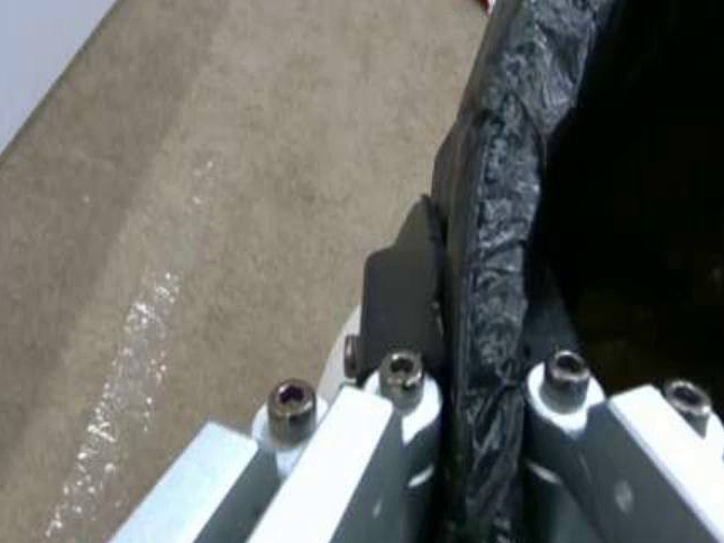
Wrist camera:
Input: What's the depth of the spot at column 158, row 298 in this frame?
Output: approximately 60.3 cm
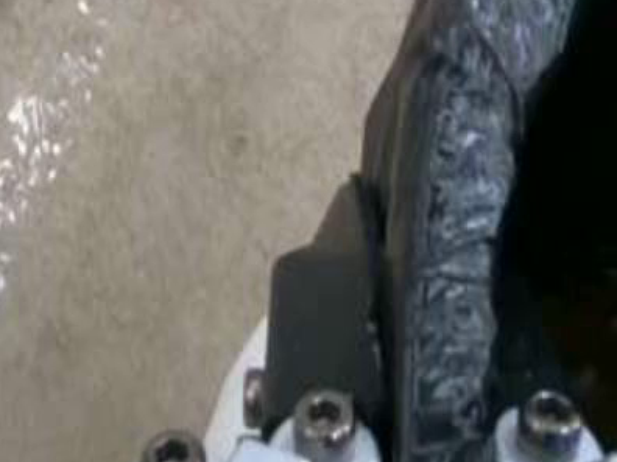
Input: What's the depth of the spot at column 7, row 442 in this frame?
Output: approximately 48.2 cm
